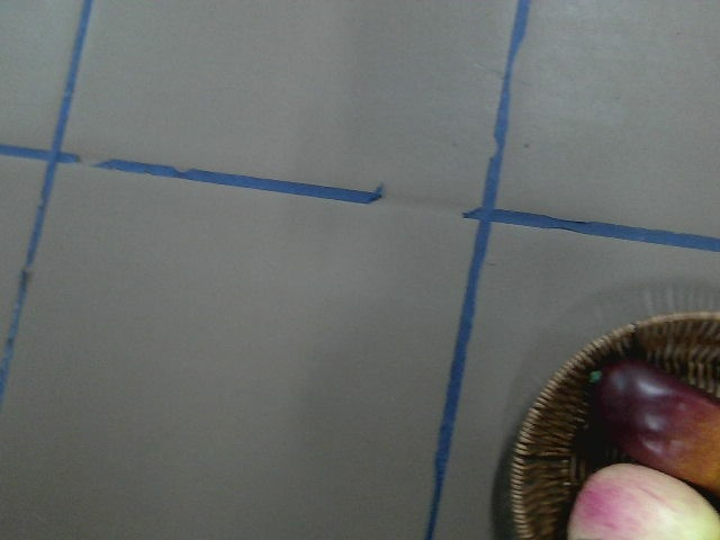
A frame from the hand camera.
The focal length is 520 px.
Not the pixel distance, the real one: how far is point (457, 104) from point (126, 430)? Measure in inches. 15.2 inches
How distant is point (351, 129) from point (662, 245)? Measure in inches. 9.9 inches
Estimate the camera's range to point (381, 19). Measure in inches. 17.2 inches
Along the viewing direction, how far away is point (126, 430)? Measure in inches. 17.4 inches
